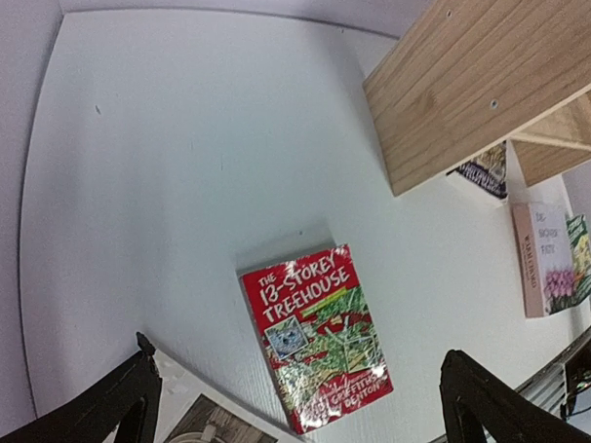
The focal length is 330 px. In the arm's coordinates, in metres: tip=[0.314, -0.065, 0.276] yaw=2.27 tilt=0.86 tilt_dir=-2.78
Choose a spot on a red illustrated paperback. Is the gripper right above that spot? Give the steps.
Red illustrated paperback: at (306, 301)
Where the gripper would land: (212, 335)
Error right in the picture ≈ 0.101 m
Error up in the picture ≈ 0.041 m
Picture right, in the arm's axes = (cos(yaw), sin(yaw)) = (cos(2.27), sin(2.27)) = (-0.644, 0.765)
Picture up, in the arm's axes = (-sin(yaw), cos(yaw)) = (-0.765, -0.644)
Move = error right × picture right + error up × picture up = 0.101 × (-0.644, 0.765) + 0.041 × (-0.765, -0.644) = (-0.096, 0.051) m
Goal = tip + move = (0.314, -0.065) + (-0.096, 0.051) = (0.218, -0.014) m
Distance to move = √((-0.096)² + 0.051²) = 0.109 m
Lined up (within 0.02 m)? 0.109 ≥ 0.02, so no
